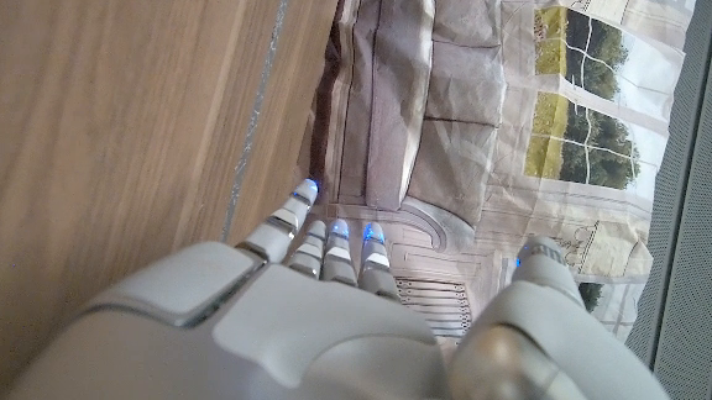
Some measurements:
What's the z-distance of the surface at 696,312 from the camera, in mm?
About 974 millimetres.
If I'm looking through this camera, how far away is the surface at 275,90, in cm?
Estimated at 34.4 centimetres.
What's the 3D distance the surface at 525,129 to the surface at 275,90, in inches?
About 18.0 inches, straight-line.
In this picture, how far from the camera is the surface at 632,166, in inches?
Maybe 21.5 inches.
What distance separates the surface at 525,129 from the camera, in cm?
Maybe 52.0 centimetres.
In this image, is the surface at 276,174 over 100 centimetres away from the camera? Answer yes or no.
No
